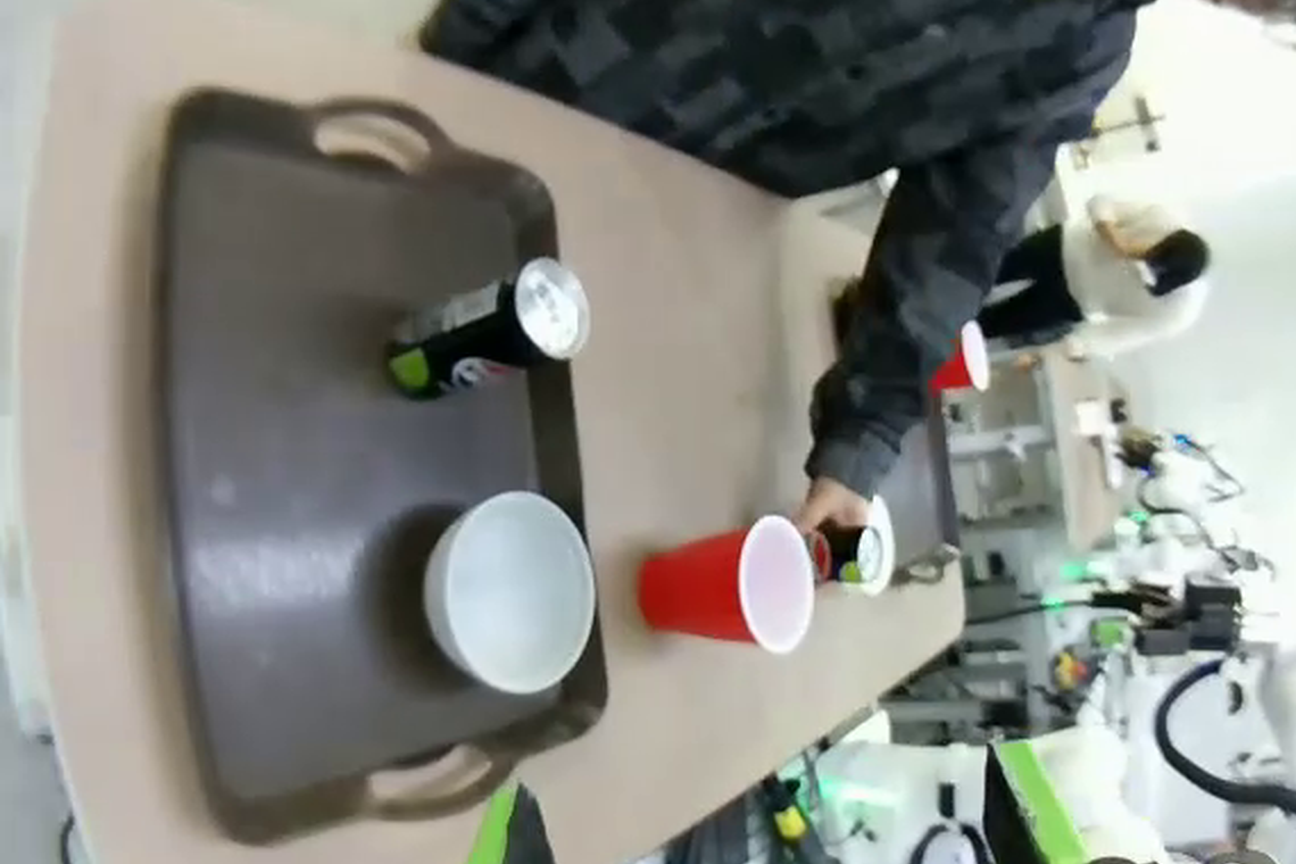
Prompt: Do you know how wide the can at (508, 326) is?
Response: 0.047 m

